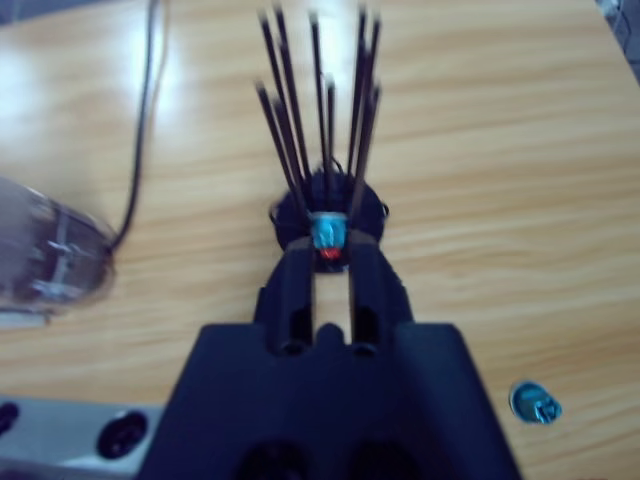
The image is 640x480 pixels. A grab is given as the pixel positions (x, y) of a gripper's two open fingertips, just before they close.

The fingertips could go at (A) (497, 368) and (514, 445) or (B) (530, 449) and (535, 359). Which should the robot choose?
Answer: B

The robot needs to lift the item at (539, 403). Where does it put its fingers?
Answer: [[523, 377], [544, 428]]

